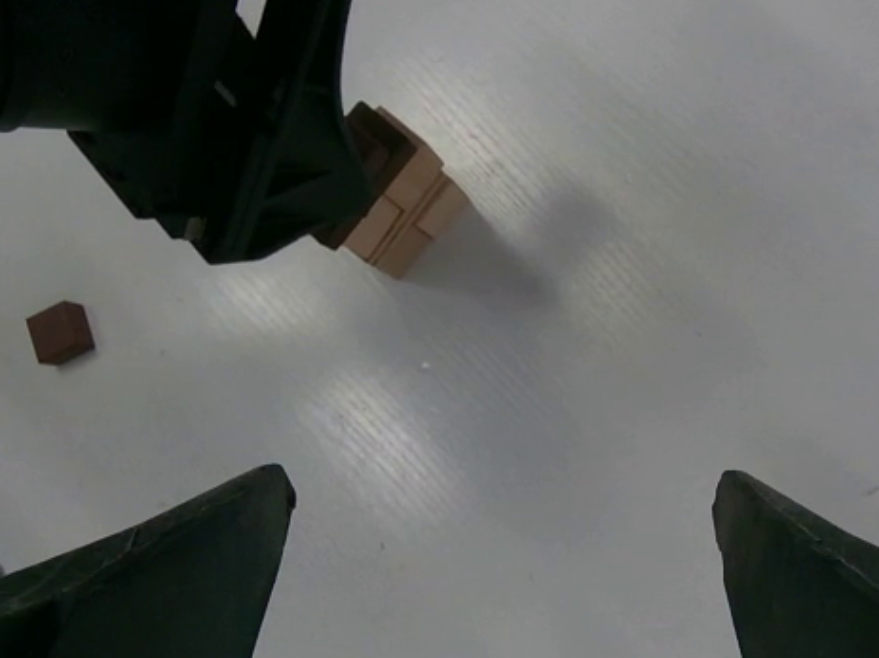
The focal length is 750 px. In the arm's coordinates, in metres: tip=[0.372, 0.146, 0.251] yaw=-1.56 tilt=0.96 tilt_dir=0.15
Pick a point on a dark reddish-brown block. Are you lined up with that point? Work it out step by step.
Dark reddish-brown block: pixel (61, 334)
Going straight down, the gripper lands at: (611, 462)
Error right in the image ~ -0.325 m
Error up in the image ~ 0.074 m
Image right, in the arm's axes = (cos(yaw), sin(yaw)) = (cos(-1.56), sin(-1.56)) = (0.011, -1.000)
Image up, in the arm's axes = (-sin(yaw), cos(yaw)) = (1.000, 0.011)
Move = error right * image right + error up * image up = -0.325 * (0.011, -1.000) + 0.074 * (1.000, 0.011) = (0.070, 0.326) m
Target = tip + move = (0.372, 0.146) + (0.070, 0.326) = (0.442, 0.472) m
Distance to move = sqrt(0.070**2 + 0.326**2) = 0.333 m
Lined up (within 0.02 m)? 0.333 >= 0.02, so no
